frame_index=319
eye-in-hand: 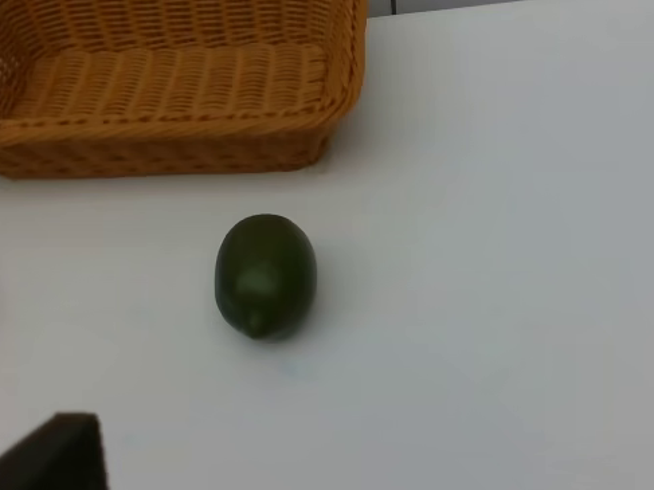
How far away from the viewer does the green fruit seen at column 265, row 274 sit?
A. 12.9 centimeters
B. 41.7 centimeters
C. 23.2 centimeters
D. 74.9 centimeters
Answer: B
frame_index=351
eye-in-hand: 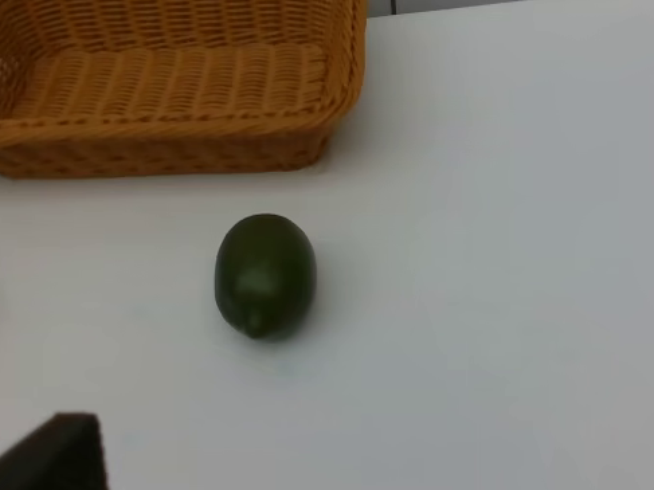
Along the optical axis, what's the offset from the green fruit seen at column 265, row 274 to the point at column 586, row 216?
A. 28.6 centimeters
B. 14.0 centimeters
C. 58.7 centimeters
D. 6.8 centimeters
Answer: D
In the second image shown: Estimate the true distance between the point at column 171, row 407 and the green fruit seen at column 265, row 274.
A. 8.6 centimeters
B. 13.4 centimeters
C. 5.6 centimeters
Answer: A
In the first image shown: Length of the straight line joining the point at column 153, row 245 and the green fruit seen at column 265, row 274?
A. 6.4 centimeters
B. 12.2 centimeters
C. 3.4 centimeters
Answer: B
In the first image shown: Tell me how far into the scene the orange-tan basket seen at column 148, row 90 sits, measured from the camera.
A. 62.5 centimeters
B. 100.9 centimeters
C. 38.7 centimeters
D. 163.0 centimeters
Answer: A
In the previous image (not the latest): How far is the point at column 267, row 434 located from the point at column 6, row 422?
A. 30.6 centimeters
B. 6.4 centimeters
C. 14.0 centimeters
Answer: C
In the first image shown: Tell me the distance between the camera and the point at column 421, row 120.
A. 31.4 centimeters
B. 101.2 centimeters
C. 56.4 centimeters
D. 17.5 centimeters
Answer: C
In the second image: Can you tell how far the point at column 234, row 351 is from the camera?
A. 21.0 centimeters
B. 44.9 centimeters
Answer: B
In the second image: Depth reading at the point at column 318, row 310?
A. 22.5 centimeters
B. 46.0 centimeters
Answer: B
